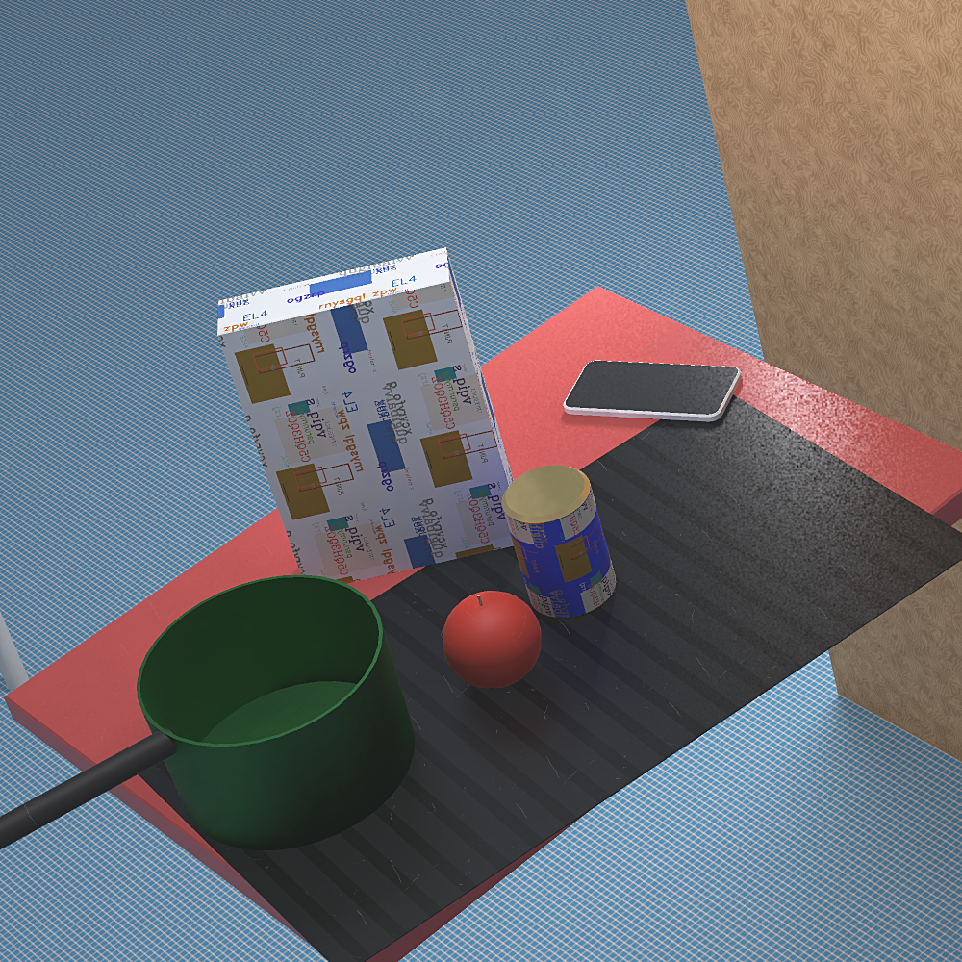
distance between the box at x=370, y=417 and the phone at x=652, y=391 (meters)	0.32
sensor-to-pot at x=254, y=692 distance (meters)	2.53
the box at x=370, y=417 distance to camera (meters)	2.53
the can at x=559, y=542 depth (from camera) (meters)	2.47
